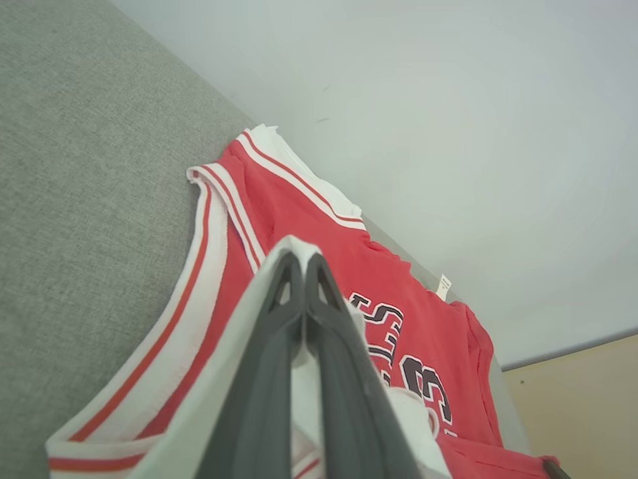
| the point at (13, 96) z-depth | 13 centimeters. |
| distance from camera to the point at (625, 113) | 54 centimeters. |
| estimated depth of the point at (367, 72) | 47 centimeters. |
